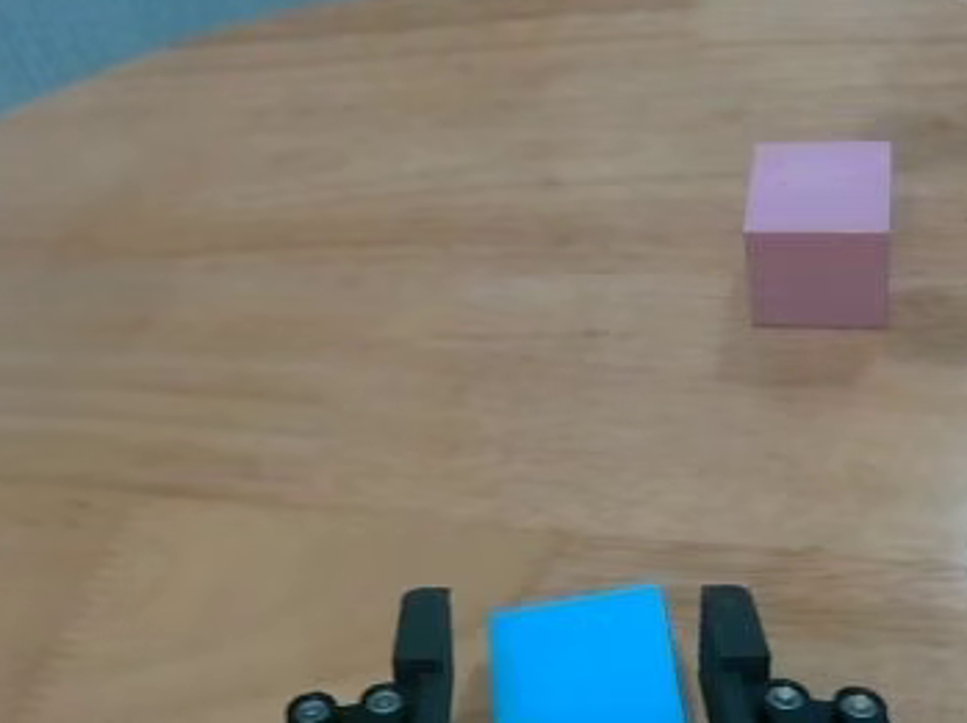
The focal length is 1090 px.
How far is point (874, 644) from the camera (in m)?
0.20
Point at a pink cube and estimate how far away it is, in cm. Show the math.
Location: (818, 195)
Endpoints: (818, 145), (818, 325)
Apparent size = 325 − 145 = 180 px
Actual size ≈ 4.1 cm
Distance = focal length × actual size ÷ apparent size = 1090 × 4.1 ÷ 180 = 24.8 cm
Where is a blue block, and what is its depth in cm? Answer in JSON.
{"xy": [591, 713], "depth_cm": 16.8}
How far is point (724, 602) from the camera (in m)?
0.17
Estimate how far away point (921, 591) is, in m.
0.20
